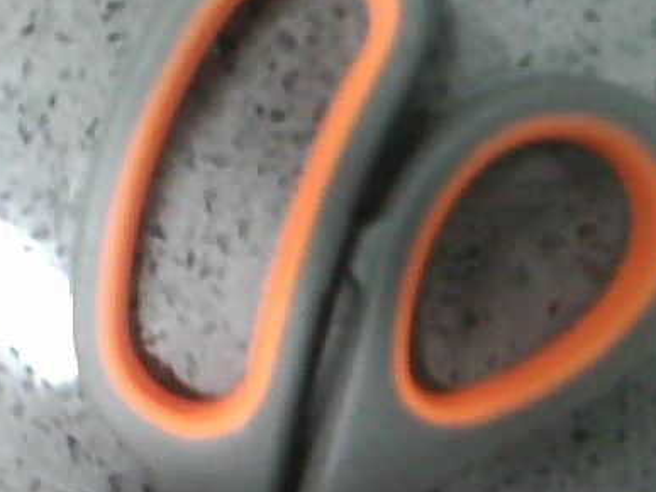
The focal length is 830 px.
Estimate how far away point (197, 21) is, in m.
0.101
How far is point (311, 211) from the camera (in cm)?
10.5
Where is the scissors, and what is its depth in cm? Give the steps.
Location: (290, 477)
Endpoints: (111, 423), (645, 353)
Apparent span = √((645 - 111)² + (423 - 353)²) = 539 px
Real span ≈ 7.2 cm
Distance from the camera = focal length × real span / apparent span = 830 × 7.2 / 539 = 11.1 cm
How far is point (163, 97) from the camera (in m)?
0.105
